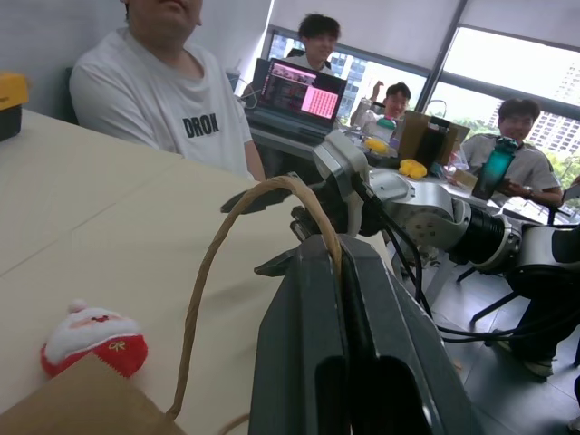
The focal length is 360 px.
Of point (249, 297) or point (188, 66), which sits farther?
point (188, 66)

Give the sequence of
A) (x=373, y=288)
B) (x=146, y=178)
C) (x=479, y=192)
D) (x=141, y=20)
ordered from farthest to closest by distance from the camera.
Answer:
(x=479, y=192), (x=141, y=20), (x=146, y=178), (x=373, y=288)

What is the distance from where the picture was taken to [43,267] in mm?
329

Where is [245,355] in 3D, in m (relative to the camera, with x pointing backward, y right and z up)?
(-0.298, -0.038, -0.115)

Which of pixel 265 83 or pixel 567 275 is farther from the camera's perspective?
pixel 265 83

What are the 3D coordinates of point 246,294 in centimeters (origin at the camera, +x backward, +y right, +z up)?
(-36.4, -4.4, -7.8)

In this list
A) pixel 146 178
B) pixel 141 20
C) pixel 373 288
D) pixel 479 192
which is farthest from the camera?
pixel 479 192

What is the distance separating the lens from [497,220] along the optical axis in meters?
0.388

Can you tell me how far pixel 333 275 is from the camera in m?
0.072

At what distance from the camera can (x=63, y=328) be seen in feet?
0.785

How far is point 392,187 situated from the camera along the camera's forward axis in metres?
0.354

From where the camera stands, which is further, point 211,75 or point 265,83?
point 265,83

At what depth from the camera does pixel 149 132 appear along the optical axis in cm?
77.6

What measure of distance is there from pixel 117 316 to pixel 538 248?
1.297ft

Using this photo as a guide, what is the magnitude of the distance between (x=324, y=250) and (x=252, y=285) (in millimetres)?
309

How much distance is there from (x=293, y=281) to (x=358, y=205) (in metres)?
0.260

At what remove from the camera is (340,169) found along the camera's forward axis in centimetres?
29.1

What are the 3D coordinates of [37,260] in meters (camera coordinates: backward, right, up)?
(-0.335, -0.240, -0.040)

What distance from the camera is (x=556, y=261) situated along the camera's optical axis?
346 mm

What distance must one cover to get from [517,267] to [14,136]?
2.352 ft

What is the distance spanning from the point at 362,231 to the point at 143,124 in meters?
0.610

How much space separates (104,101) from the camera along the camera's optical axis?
0.739m

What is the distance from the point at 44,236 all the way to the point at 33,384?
19.2 centimetres
